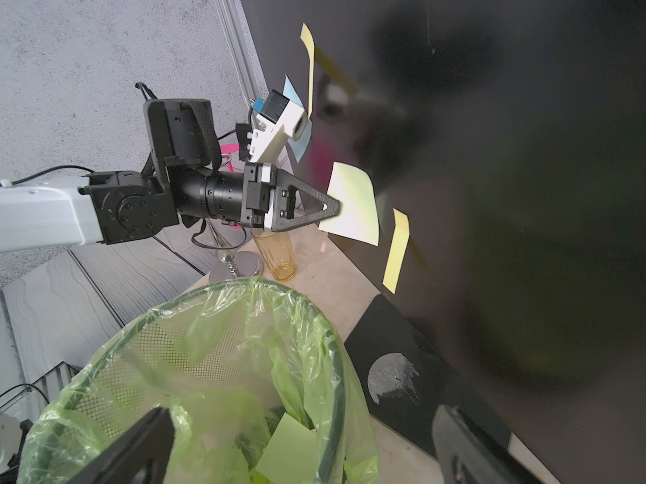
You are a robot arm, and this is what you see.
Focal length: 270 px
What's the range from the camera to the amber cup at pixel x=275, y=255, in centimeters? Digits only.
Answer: 60.2
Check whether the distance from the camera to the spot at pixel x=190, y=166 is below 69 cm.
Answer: Yep.
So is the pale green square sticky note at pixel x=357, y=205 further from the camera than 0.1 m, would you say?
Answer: Yep.
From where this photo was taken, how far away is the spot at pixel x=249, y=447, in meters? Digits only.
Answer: 0.327
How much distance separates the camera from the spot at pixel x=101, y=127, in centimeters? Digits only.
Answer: 53.8
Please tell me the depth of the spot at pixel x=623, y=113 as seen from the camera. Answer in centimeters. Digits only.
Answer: 9.3
